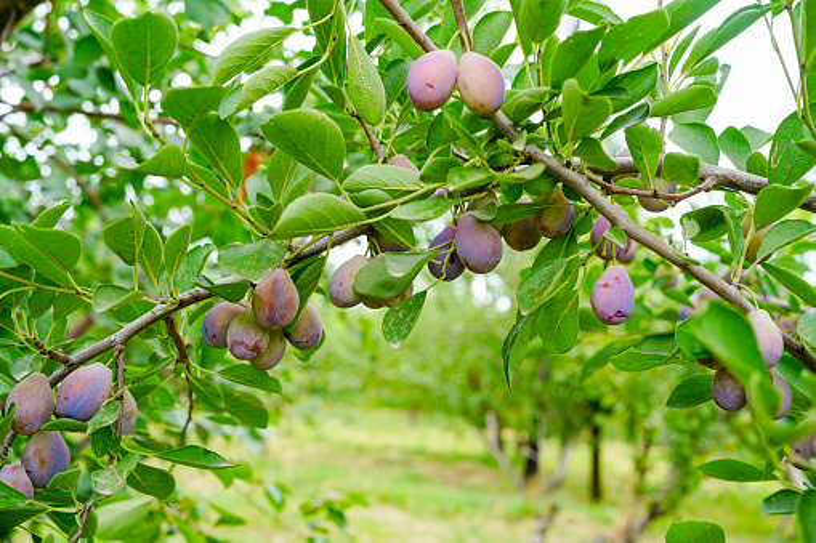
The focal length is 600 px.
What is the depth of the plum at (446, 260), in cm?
64.5
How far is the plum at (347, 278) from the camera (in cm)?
62.3
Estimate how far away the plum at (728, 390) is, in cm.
57.2
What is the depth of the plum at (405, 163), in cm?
65.3
